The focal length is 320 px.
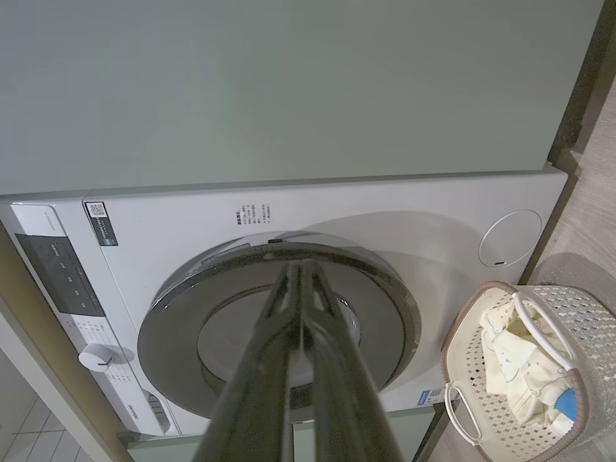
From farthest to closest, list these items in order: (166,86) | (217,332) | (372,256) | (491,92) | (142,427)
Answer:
(142,427) > (217,332) > (372,256) > (491,92) > (166,86)

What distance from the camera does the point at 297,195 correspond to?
0.41 metres

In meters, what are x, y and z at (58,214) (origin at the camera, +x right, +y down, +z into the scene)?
(-0.328, -0.021, 0.399)

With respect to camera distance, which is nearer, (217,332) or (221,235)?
(221,235)

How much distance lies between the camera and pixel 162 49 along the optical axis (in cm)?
31.1

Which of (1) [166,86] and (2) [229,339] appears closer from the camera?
(1) [166,86]

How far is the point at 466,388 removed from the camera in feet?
1.96

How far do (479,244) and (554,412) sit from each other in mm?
254

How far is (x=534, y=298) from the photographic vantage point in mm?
432

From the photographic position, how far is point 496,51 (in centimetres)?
35.7

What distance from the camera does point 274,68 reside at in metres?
0.33

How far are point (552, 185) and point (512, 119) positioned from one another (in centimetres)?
14.5

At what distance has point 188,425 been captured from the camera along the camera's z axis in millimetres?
662

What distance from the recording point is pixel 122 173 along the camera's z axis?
36.8 cm

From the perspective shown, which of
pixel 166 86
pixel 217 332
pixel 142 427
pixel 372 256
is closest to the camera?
pixel 166 86

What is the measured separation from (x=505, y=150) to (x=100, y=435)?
0.88m

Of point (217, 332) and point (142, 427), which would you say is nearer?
point (217, 332)

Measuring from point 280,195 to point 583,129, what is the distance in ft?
1.54

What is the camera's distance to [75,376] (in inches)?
21.97

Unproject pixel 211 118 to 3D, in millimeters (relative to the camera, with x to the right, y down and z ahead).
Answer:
(-109, -126, 350)

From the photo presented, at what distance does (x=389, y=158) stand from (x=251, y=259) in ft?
0.73

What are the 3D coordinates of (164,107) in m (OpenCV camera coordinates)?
(-0.157, -0.135, 0.338)

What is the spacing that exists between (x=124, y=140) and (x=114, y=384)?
1.654 ft
